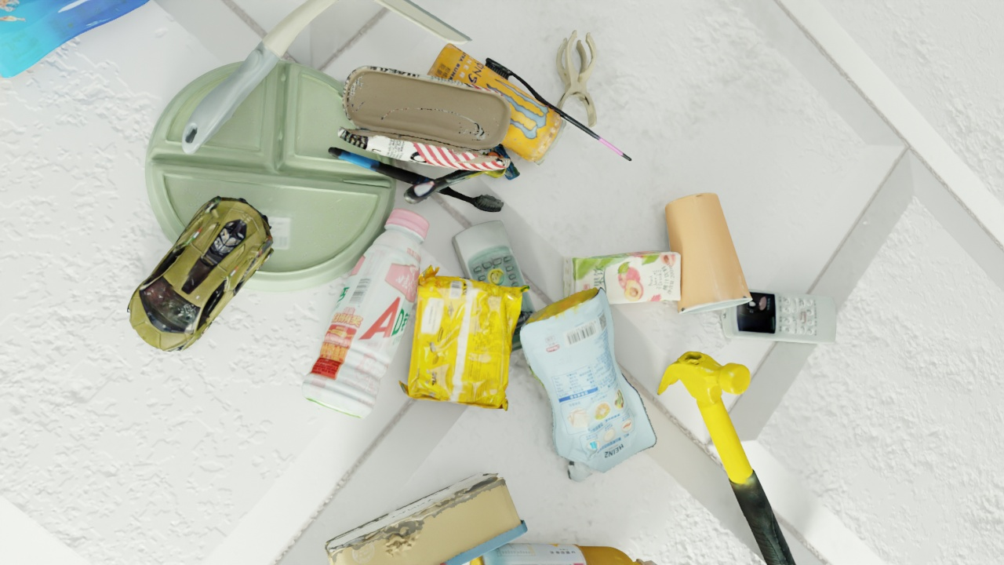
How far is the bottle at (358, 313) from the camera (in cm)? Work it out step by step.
Edge pixels: (416, 212), (332, 408)
Physical size ≈ 20.0 cm
Size in pixels = √((416 − 332)² + (408 − 212)²) = 213 px
Focal length ≈ 720 px
Distance = focal length × physical size ÷ size in pixels = 720 × 20.0 ÷ 213 = 67.6 cm
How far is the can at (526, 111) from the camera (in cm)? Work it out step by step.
Edge pixels: (434, 60), (552, 145)
Physical size ≈ 14.9 cm
Size in pixels = √((552 − 434)² + (145 − 60)²) = 145 px
Distance = focal length × physical size ÷ size in pixels = 720 × 14.9 ÷ 145 = 74.0 cm
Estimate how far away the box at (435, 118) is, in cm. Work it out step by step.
Edge pixels: (342, 104), (506, 134)
Physical size ≈ 15.6 cm
Size in pixels = √((506 − 342)² + (134 − 104)²) = 167 px
Distance = focal length × physical size ÷ size in pixels = 720 × 15.6 ÷ 167 = 67.3 cm
